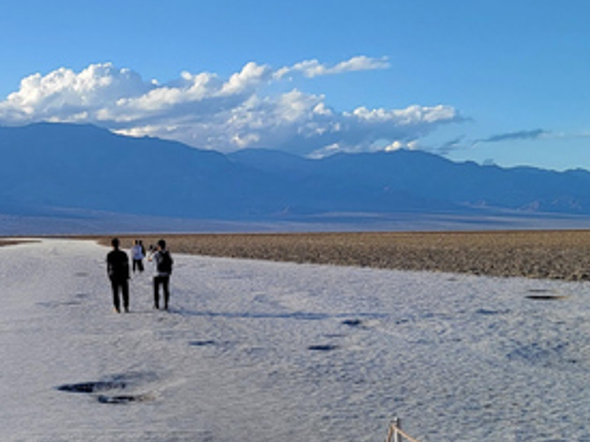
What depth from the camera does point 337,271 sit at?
136 ft

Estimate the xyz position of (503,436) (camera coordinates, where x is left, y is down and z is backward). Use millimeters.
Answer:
(-2562, 2773, -11798)

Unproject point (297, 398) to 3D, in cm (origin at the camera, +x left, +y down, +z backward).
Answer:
(-1, 268, -1335)

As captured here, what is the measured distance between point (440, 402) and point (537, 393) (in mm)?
1788

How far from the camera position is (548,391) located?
1476cm

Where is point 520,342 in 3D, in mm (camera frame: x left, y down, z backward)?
(-4486, 2567, -19393)

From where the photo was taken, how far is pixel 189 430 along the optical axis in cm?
1104

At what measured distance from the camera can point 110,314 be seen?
22630 mm

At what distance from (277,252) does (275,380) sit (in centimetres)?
5246

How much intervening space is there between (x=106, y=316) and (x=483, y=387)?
10707 millimetres

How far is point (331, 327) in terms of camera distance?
69.3ft

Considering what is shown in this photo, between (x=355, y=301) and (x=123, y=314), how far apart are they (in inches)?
300

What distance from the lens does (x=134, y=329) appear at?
1994 cm

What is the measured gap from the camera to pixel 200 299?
27.0 meters

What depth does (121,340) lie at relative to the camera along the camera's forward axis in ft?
60.1

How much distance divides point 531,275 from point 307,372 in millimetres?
23822

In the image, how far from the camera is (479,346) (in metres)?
18.7

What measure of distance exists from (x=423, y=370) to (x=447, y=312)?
828 centimetres
